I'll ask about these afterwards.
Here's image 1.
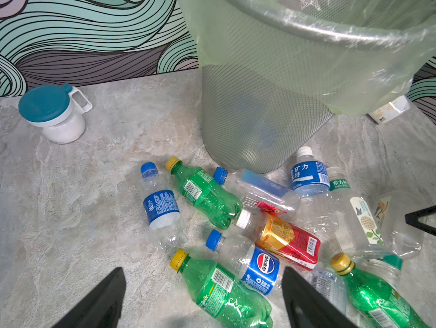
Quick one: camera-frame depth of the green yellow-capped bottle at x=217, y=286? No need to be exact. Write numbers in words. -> Twenty-five centimetres
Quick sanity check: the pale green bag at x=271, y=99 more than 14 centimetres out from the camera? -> Yes
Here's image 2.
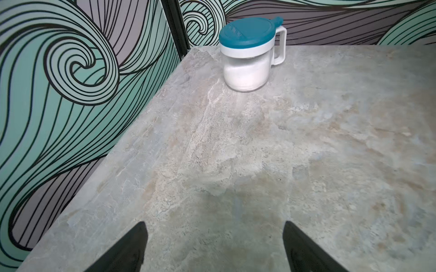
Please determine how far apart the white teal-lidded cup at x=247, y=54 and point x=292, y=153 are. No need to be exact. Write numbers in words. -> Fourteen centimetres
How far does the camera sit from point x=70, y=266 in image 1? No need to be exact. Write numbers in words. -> Twenty-eight centimetres
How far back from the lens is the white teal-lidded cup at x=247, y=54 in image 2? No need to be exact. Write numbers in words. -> Twenty-two centimetres
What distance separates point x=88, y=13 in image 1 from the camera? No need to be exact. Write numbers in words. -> Thirty-eight centimetres
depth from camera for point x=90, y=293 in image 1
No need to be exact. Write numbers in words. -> Seven centimetres
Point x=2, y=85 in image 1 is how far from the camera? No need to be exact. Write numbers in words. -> Forty-one centimetres
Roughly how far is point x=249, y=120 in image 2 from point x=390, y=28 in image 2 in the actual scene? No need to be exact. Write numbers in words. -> Thirty-three centimetres
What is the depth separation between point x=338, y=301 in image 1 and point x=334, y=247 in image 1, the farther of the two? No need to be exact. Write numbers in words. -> Eight centimetres
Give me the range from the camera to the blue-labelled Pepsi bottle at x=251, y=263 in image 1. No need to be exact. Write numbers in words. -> Twenty-eight centimetres
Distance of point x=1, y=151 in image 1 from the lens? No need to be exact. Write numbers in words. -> Thirty-five centimetres
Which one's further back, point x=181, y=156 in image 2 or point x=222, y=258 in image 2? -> Point x=181, y=156 in image 2
